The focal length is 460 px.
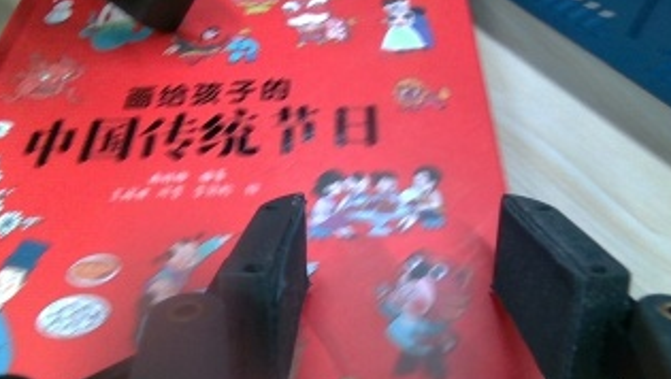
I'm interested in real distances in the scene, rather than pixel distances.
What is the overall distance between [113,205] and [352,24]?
0.322 ft

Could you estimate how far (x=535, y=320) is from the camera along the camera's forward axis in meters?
0.078

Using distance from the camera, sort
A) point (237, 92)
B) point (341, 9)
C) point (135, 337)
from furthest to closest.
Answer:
point (341, 9), point (237, 92), point (135, 337)

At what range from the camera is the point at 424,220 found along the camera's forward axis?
10.3cm

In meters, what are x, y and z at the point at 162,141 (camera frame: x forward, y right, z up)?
(0.133, -0.048, 0.013)

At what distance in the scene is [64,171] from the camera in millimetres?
128

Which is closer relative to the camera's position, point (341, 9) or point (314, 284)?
point (314, 284)

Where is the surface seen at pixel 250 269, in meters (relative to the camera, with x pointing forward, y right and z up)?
(0.071, -0.013, -0.012)

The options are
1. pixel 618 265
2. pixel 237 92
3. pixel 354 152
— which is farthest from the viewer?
pixel 237 92

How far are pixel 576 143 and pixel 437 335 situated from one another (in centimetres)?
10.2

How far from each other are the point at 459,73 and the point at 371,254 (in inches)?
2.75

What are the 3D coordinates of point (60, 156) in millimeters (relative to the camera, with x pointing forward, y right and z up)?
(133, -77, 9)

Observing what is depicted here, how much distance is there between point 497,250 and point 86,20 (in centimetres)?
17.2

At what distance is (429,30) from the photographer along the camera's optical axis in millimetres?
156

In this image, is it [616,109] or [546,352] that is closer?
[546,352]

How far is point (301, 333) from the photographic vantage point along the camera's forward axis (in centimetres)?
9.1

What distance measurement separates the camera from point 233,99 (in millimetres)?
143

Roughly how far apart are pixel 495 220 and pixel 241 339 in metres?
0.061

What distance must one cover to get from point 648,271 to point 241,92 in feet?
0.437

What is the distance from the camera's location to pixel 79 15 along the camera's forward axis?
0.182 metres

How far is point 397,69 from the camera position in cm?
14.4

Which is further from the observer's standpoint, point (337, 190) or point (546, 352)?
point (337, 190)

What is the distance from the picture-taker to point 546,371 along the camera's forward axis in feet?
0.245
